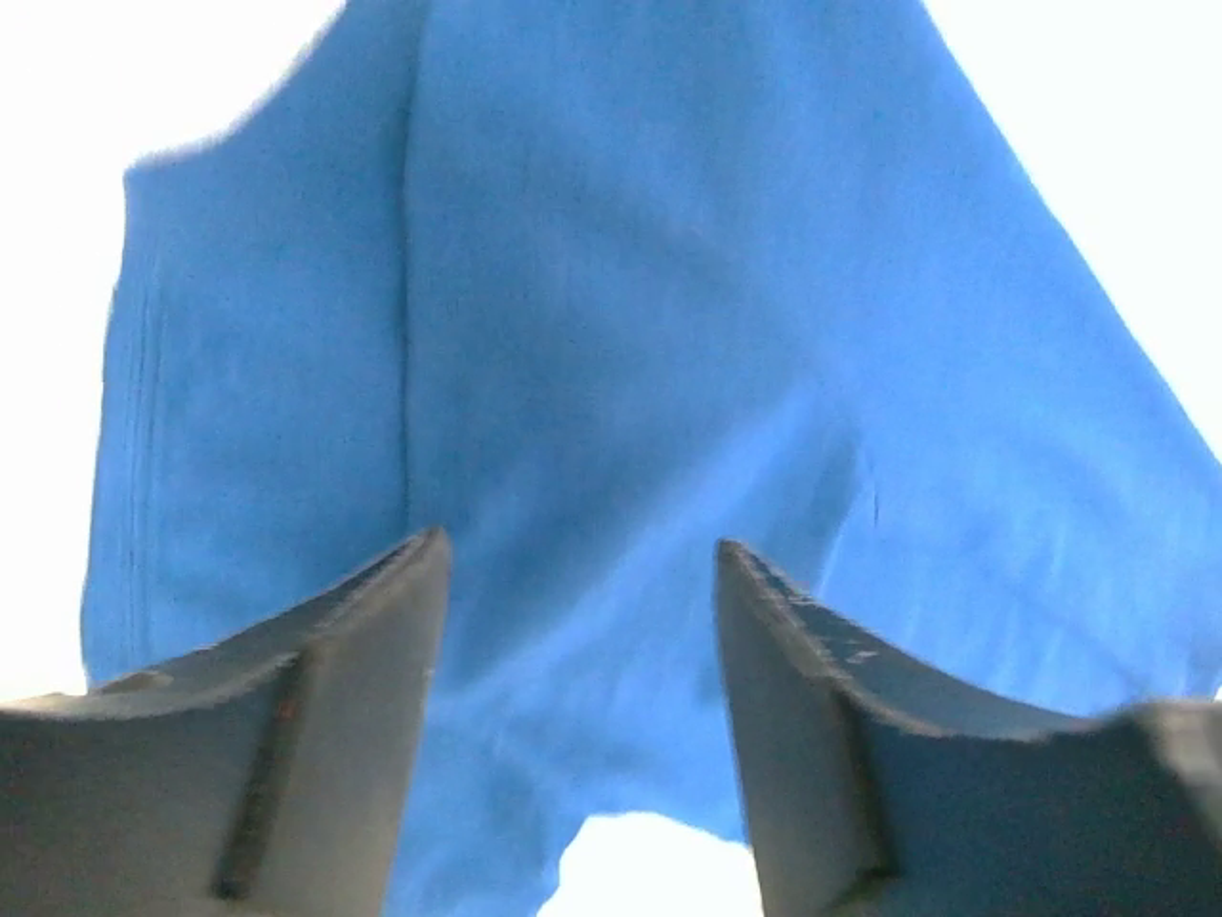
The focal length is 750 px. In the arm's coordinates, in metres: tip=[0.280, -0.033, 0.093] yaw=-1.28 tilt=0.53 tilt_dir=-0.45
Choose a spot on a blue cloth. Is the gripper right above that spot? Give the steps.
Blue cloth: at (596, 287)
Spot straight below the gripper: (484, 394)
Offset right in the picture ≈ 0.034 m
Offset up in the picture ≈ 0.030 m
Picture right, in the arm's axes = (cos(yaw), sin(yaw)) = (cos(-1.28), sin(-1.28)) = (0.287, -0.958)
Picture up, in the arm's axes = (-sin(yaw), cos(yaw)) = (0.958, 0.287)
Move = offset right × picture right + offset up × picture up = 0.034 × (0.287, -0.958) + 0.030 × (0.958, 0.287) = (0.038, -0.024) m
Target = tip + move = (0.280, -0.033) + (0.038, -0.024) = (0.318, -0.057) m
Distance to move = √(0.038² + (-0.024)²) = 0.045 m
Lined up (within 0.02 m)? 0.045 ≥ 0.02, so no
